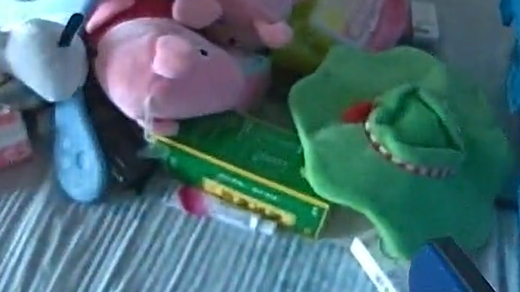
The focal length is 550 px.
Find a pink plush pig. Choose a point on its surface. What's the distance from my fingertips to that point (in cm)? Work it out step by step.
Where the fingertips would meet: at (189, 230), depth ≈ 12.9 cm
Pink plush pig: at (159, 70), depth ≈ 39.6 cm
Forward = object depth − fingertip depth = 39.6 − 12.9 = 26.7 cm
Right of the fingertips ≈ -1.9 cm
Down from the fingertips ≈ -4.4 cm
Total distance = √(forward² + right² + down²) = √(26.7² + (-1.9)² + (-4.4)²) = 27.1 cm
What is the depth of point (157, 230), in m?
0.414
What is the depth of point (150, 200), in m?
0.434
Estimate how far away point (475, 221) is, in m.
0.376
